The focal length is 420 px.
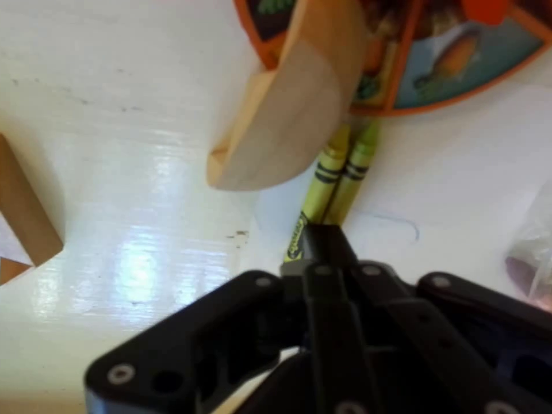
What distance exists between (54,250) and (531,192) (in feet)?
0.644

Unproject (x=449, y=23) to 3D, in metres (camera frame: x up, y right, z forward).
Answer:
(0.049, 0.046, 0.118)

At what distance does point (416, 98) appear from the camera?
0.135 metres

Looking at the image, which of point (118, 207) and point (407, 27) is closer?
point (407, 27)

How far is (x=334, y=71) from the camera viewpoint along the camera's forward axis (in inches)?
4.00

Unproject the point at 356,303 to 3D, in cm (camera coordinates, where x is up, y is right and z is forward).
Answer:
(-2.7, 2.2, 12.0)

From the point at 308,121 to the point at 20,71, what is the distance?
0.282 ft

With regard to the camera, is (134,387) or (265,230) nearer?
(134,387)

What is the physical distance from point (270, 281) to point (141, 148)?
0.216 feet

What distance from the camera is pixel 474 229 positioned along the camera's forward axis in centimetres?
19.2

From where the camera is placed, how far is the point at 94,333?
238mm

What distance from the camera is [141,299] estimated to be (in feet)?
0.706

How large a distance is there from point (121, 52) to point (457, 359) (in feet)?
0.373

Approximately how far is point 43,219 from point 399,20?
0.144 metres

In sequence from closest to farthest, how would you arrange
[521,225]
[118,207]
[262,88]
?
[262,88] → [118,207] → [521,225]

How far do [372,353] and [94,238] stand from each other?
0.130m

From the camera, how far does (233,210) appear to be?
0.171 m

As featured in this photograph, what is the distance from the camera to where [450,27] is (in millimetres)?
119

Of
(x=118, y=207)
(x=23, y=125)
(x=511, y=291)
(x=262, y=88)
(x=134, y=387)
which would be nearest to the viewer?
(x=134, y=387)

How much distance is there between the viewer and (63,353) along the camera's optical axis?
0.254m

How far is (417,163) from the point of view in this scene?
0.160 meters

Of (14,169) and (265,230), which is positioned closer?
(14,169)

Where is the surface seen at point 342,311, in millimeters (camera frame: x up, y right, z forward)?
(-25, 16, 101)
